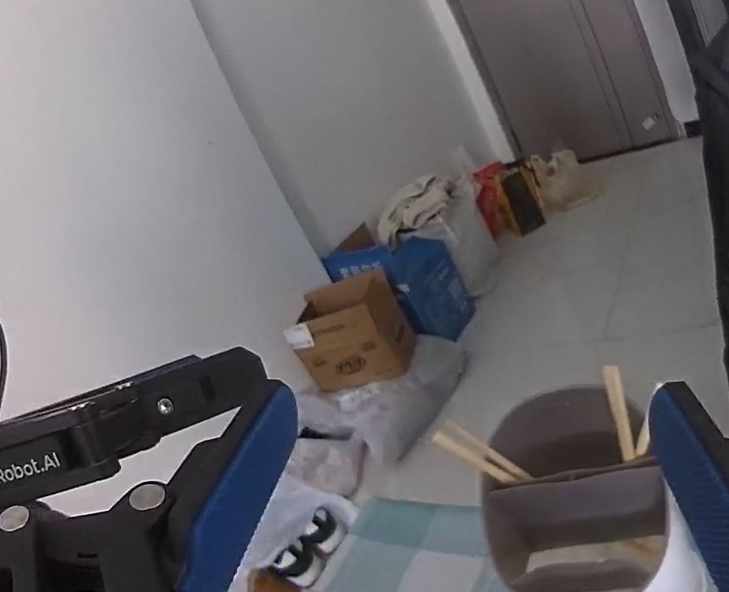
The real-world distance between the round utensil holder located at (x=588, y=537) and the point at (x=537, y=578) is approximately 4.8 centimeters.
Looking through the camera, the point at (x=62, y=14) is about 99.7 centimeters away.
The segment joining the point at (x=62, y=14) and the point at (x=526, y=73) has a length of 208.3 centimeters.
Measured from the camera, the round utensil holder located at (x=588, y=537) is 28.3 centimeters away.
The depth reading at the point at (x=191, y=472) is 9.1 centimeters.
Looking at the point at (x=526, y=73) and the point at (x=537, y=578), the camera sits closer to the point at (x=537, y=578).
